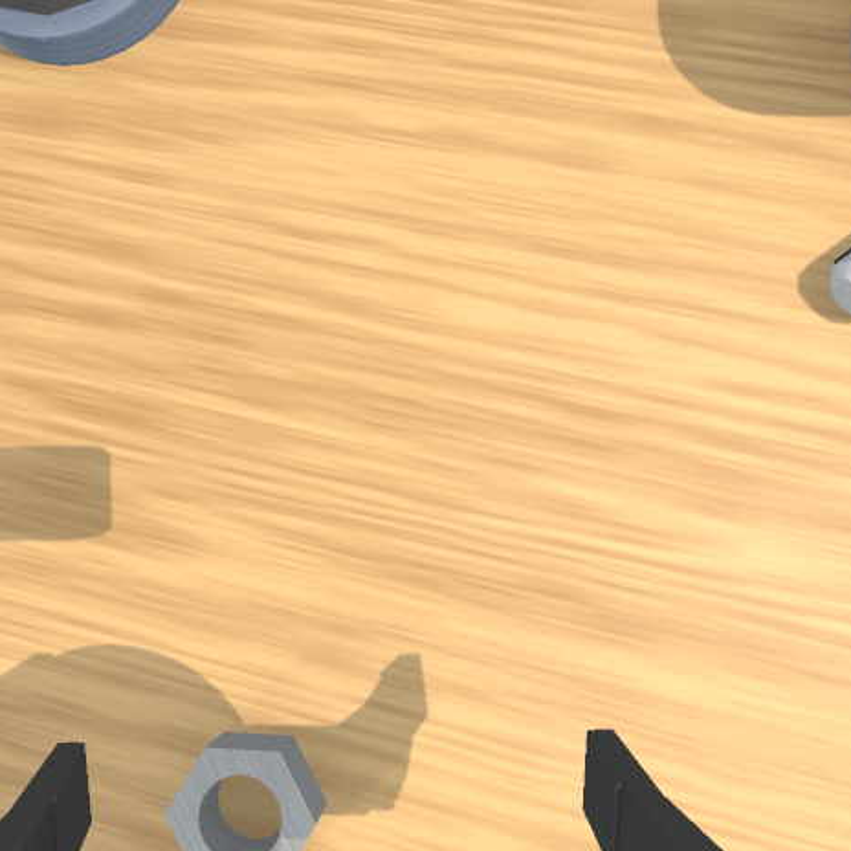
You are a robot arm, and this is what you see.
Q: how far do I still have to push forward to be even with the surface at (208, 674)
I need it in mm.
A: 94 millimetres
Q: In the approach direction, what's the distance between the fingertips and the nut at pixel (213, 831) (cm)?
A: 6.8 centimetres
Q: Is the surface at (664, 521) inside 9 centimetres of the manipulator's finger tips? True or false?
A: False
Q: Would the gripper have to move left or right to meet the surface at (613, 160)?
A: Right
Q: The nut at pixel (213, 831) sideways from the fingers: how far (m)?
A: Left: 0.036 metres
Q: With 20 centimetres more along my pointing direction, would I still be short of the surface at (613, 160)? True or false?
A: False
